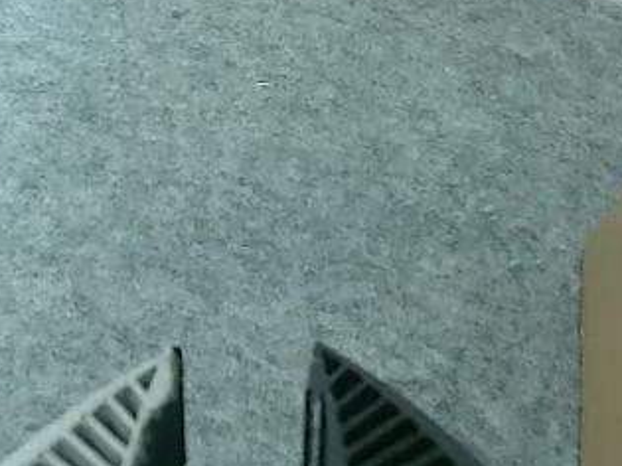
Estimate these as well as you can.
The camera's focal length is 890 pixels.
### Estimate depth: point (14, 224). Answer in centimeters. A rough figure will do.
30 cm

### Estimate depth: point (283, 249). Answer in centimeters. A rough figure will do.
32 cm

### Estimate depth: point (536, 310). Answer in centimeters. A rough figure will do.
32 cm

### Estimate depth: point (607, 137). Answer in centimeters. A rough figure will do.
39 cm

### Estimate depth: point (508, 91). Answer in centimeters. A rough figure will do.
39 cm

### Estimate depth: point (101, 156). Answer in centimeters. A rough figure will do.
33 cm

